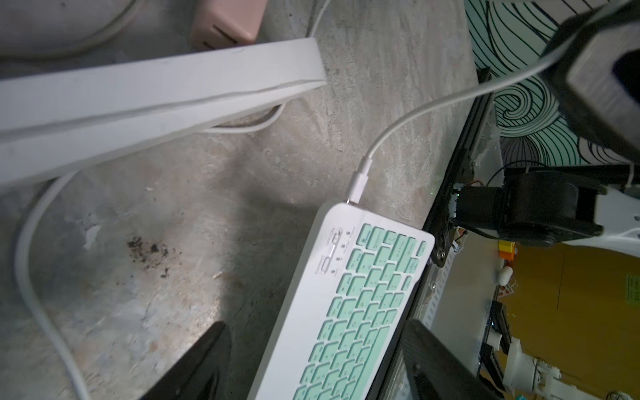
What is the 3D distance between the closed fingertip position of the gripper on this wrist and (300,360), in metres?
0.058

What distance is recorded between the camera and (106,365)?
0.375ft

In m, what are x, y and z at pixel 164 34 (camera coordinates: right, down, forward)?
(-0.081, -0.085, 0.119)

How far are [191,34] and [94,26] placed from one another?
40 mm

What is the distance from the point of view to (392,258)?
15.8 centimetres

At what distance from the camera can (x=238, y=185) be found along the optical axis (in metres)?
0.150

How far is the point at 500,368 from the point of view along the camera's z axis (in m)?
0.636

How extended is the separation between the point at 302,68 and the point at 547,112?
24.45 inches

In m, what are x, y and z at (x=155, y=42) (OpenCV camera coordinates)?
(-0.084, -0.079, 0.117)

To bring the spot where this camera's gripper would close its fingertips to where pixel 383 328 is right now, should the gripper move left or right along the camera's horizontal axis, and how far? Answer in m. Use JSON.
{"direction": "right", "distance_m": 0.052}

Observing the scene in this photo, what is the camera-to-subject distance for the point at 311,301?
0.423 ft

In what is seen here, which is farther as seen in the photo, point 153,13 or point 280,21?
point 280,21

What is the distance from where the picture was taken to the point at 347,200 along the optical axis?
136 millimetres

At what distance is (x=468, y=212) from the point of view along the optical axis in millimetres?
342

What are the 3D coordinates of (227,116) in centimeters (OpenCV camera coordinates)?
(-4.2, -3.9, 10.7)

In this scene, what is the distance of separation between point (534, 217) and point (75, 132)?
1.343ft

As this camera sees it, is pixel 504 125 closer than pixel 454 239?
No

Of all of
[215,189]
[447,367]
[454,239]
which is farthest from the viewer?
[454,239]

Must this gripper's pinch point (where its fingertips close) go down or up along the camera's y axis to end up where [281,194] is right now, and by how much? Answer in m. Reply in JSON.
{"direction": "up", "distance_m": 0.057}

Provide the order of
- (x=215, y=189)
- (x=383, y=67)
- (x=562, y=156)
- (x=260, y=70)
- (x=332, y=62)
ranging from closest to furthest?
1. (x=260, y=70)
2. (x=215, y=189)
3. (x=332, y=62)
4. (x=383, y=67)
5. (x=562, y=156)

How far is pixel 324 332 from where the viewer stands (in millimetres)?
141

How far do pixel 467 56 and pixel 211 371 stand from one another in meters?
0.524

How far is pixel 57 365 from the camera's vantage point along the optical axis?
0.103 meters

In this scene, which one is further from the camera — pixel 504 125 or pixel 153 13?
pixel 504 125

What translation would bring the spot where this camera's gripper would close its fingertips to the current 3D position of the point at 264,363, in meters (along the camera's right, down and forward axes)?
(-0.029, 0.033, 0.031)

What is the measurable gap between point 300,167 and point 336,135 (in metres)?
0.051

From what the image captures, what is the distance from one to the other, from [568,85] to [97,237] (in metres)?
0.216
